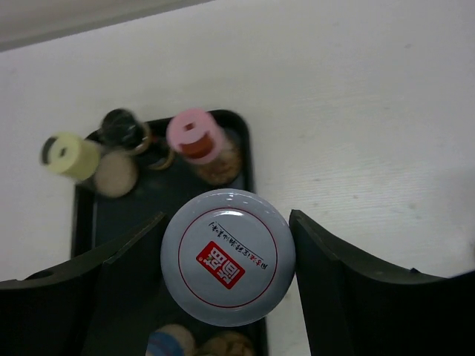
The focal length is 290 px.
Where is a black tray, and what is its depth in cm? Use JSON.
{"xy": [101, 219], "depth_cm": 39.3}
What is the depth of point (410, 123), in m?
0.345
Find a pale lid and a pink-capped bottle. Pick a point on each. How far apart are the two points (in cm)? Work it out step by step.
Pale lid: pixel (70, 156), depth ≈ 29.7 cm
Pink-capped bottle: pixel (195, 135), depth ≈ 27.4 cm
Offset in the image plane ≈ 13.4 cm
Depth offset = 29.7 − 27.4 = 2.3 cm
Straight-line distance = √(offset in the image plane² + depth offset²) = √(13.4² + 2.3²) = 13.6 cm
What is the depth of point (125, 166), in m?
0.373
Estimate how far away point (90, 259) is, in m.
0.087
